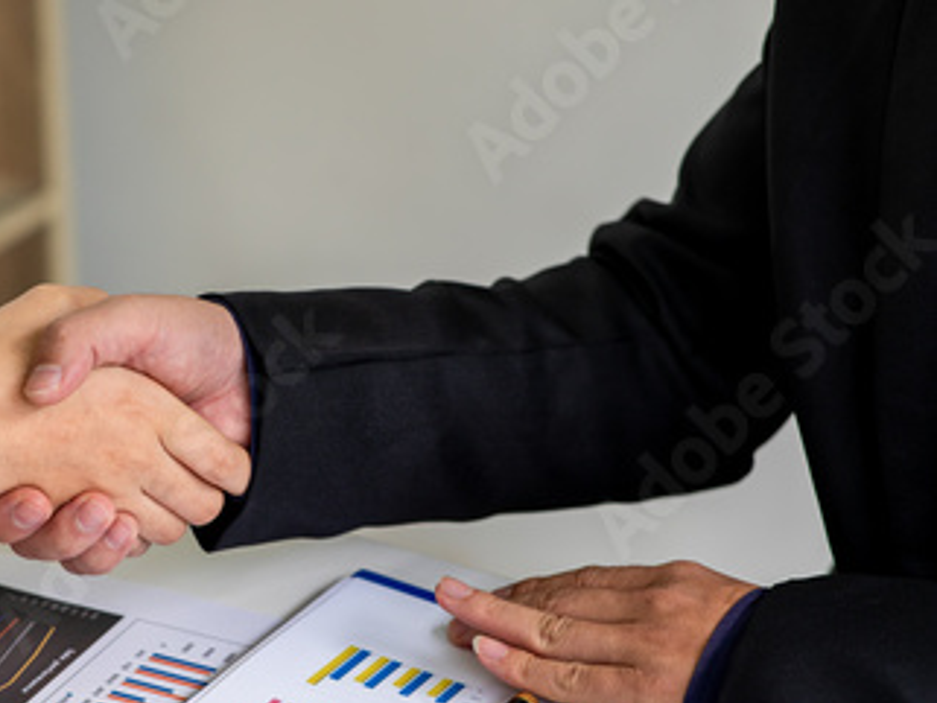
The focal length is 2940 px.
Determine whether the black suit sleeve located at 523,371 is positioned at a distance of less than 200 cm from the camera. -> yes
How far away from the viewer does the spot at 331,430 sit? -> 118 cm
Where along the depth axis is the spot at 868,456, counting from the camera? -> 115 cm
